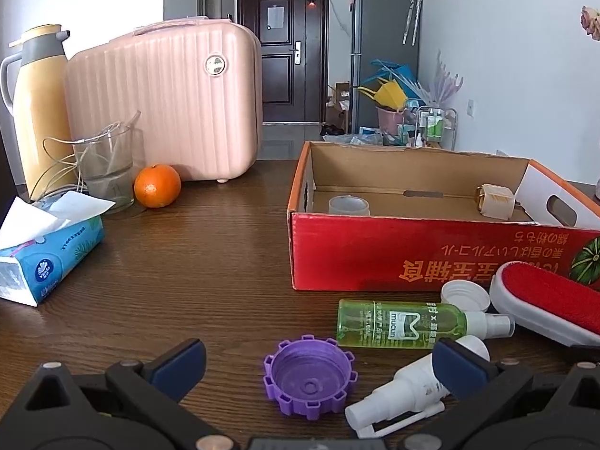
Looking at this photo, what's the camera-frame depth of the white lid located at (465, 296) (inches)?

The camera is 10.4 in from the white lid located at (465, 296).

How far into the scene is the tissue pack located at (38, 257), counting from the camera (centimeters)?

It's about 25.6 cm away.

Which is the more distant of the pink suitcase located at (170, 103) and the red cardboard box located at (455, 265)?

It would be the pink suitcase.

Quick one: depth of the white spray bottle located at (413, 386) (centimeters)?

18.2 cm or so.

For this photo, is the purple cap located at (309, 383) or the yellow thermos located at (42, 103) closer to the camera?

That would be the purple cap.

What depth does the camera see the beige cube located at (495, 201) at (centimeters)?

It's roughly 41.4 cm from the lens.

